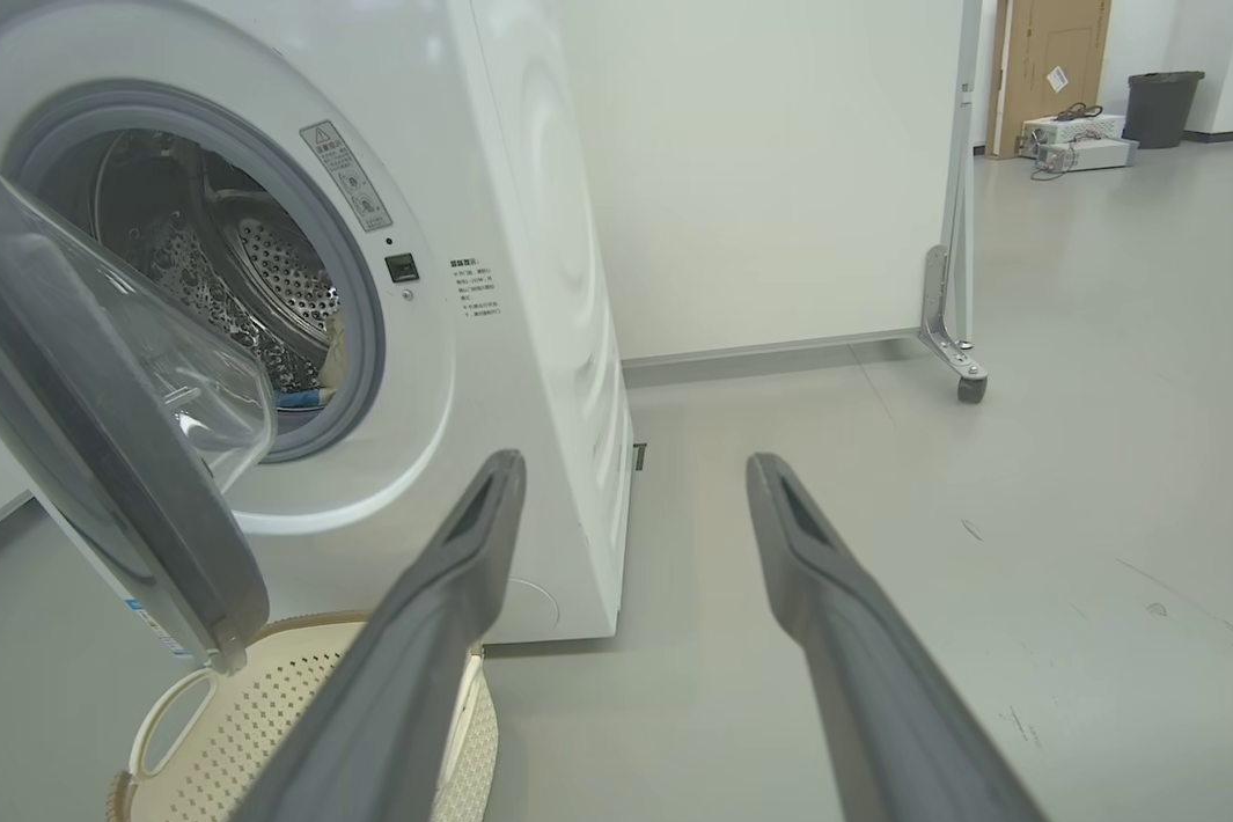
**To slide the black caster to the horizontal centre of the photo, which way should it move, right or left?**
left

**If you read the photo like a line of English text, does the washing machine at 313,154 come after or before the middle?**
before

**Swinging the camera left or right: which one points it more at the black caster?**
right

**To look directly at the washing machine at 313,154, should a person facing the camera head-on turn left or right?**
right

